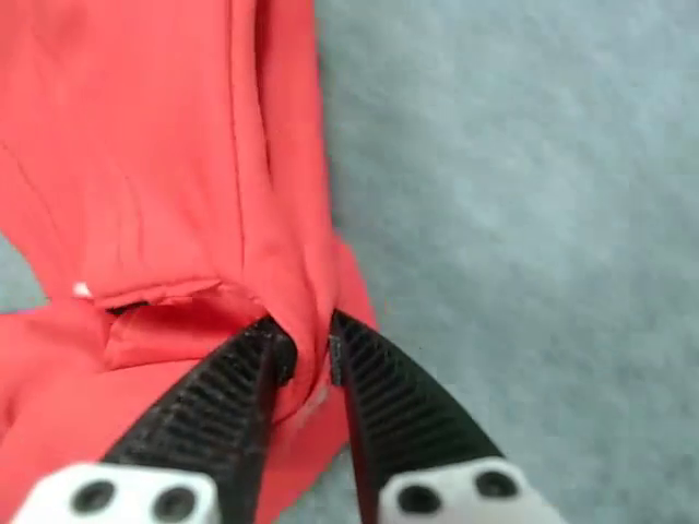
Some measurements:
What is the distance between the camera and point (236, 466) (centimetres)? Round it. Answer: 8 centimetres
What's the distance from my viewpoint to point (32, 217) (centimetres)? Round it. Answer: 17 centimetres
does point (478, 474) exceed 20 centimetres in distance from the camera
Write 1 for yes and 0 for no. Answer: 0
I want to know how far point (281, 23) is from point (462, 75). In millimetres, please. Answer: 72 millimetres
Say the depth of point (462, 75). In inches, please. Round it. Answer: 7 inches
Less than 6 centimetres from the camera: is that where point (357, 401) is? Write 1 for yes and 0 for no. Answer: 0
